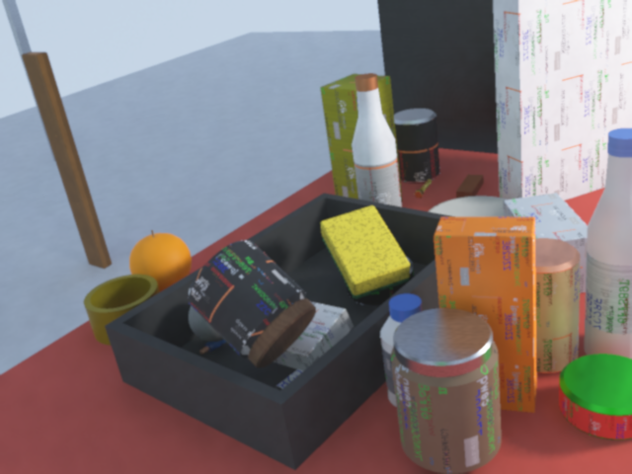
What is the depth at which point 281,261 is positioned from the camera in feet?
3.089

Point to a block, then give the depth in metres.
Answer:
(470, 186), 1.105 metres

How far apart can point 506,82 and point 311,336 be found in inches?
18.98

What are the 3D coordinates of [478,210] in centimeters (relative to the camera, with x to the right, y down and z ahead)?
(23.9, -3.8, 103.3)

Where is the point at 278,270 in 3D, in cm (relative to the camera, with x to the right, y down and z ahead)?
(-3.6, 3.2, 68.1)

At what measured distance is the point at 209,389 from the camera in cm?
66.6

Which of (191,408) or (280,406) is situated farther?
(191,408)

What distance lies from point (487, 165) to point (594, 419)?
0.672 metres

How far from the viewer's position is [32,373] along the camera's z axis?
83.1 centimetres

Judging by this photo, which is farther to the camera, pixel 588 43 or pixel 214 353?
pixel 588 43

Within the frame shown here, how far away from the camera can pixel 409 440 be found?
1.973 ft

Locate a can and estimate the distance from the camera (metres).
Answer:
(417, 145), 1.147 metres

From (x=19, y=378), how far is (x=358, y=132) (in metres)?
0.529

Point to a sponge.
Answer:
(364, 252)

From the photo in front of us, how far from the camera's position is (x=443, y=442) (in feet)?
1.893

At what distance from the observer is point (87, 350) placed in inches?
33.86

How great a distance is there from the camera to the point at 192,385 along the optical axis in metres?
0.686

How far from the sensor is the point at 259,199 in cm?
294.3

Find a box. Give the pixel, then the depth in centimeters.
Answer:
(495, 292), 60.4 centimeters

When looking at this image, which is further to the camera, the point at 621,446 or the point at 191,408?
the point at 191,408

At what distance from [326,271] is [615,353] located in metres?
0.389
